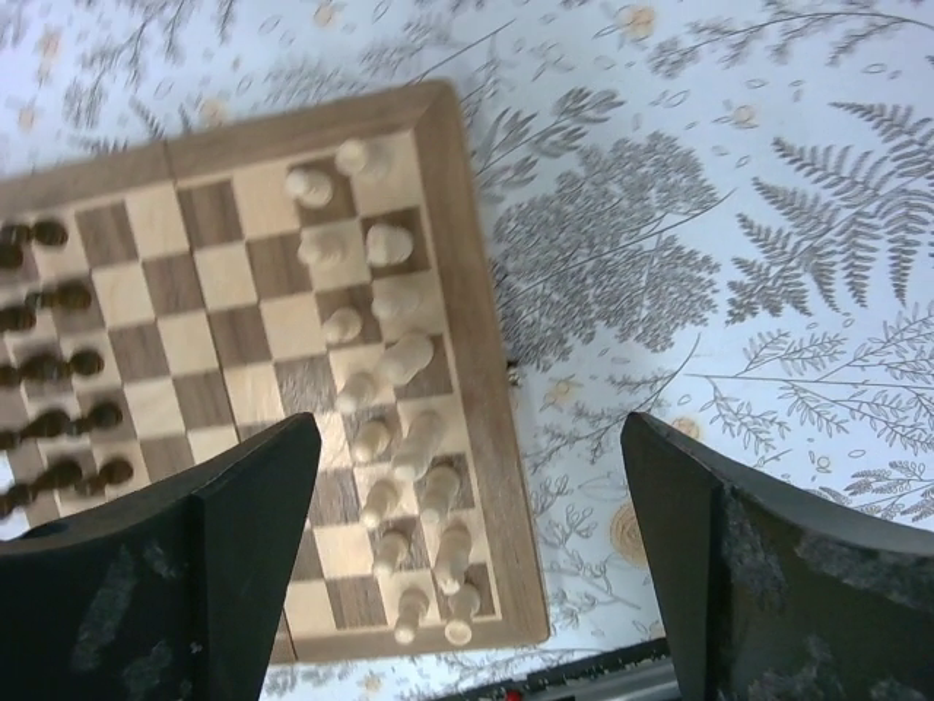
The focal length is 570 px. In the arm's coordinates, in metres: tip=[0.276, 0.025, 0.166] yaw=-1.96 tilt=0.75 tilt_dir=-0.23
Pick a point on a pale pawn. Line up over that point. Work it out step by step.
Pale pawn: at (410, 354)
Spot straight below the gripper: (513, 355)
Offset right in the image ~ -0.044 m
Offset up in the image ~ 0.006 m
Image right, in the arm's axes = (cos(yaw), sin(yaw)) = (cos(-1.96), sin(-1.96)) = (-0.379, -0.925)
Image up, in the arm's axes = (-sin(yaw), cos(yaw)) = (0.925, -0.379)
Move = offset right * image right + offset up * image up = -0.044 * (-0.379, -0.925) + 0.006 * (0.925, -0.379) = (0.022, 0.038) m
Target = tip + move = (0.276, 0.025) + (0.022, 0.038) = (0.298, 0.063) m
Distance to move = sqrt(0.022**2 + 0.038**2) = 0.044 m
Lined up before the move (within 0.02 m)? 0.044 >= 0.02, so no
